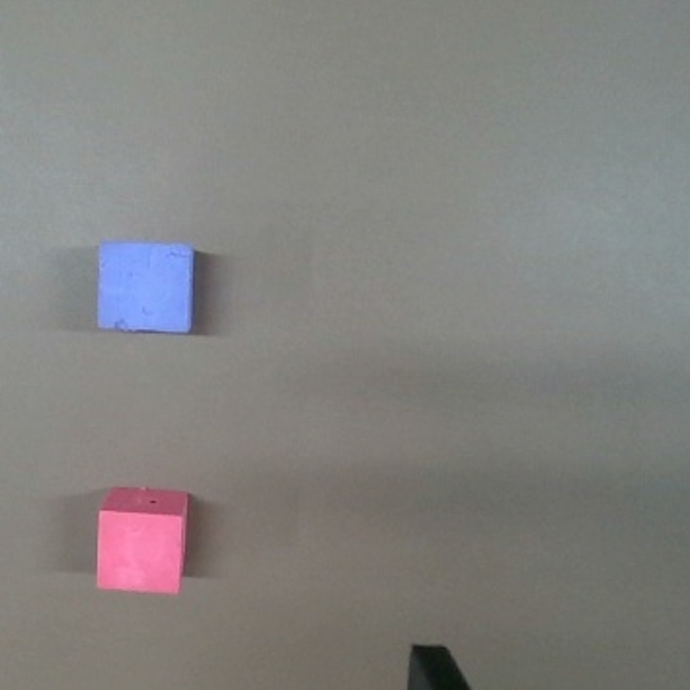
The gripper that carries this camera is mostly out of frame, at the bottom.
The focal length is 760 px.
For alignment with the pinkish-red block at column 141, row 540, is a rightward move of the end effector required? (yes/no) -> no
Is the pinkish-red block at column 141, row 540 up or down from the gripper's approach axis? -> down
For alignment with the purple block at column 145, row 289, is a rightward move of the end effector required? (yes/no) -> no
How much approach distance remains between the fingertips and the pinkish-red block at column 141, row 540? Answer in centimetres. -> 36.9 centimetres
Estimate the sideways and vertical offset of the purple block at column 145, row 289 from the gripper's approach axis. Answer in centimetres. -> 5.0 centimetres left and 10.7 centimetres up
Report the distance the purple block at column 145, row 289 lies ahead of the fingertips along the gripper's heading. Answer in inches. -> 14.1 inches
